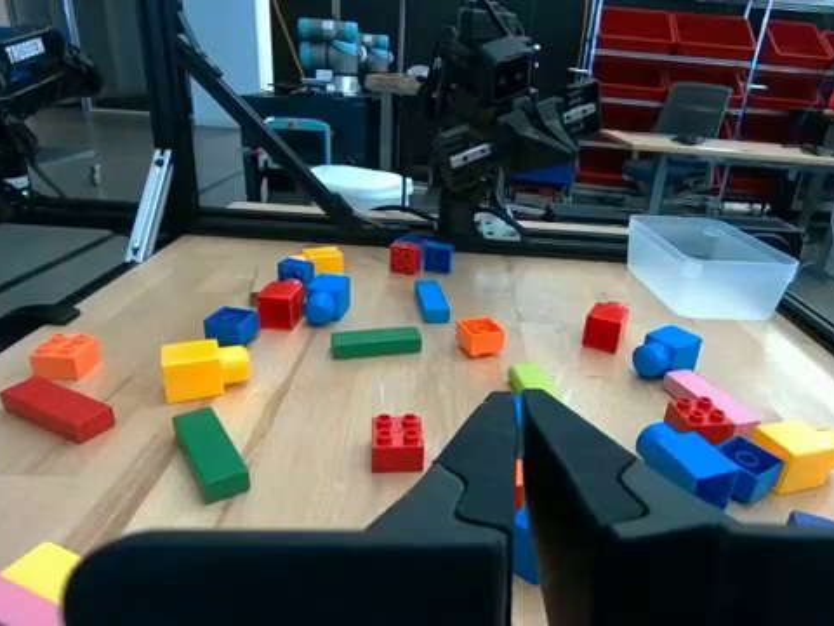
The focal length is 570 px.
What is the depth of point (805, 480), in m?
0.351
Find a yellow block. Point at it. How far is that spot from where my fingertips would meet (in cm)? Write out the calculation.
Where the fingertips would meet: pixel (513, 412), depth ≈ 10.9 cm
Yellow block: pixel (812, 449), depth ≈ 34.3 cm
Ahead = object depth − fingertip depth = 34.3 − 10.9 = 23.4 cm
Right of the fingertips ≈ 20.7 cm
Down from the fingertips ≈ 6.3 cm
Total distance = √(ahead² + right² + down²) = √(23.4² + 20.7² + 6.3²) = 31.9 cm
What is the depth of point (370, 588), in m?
0.037
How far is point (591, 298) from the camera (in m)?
0.623
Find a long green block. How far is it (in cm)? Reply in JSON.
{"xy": [214, 458], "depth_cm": 31.6}
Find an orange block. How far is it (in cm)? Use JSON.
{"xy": [66, 357], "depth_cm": 39.3}
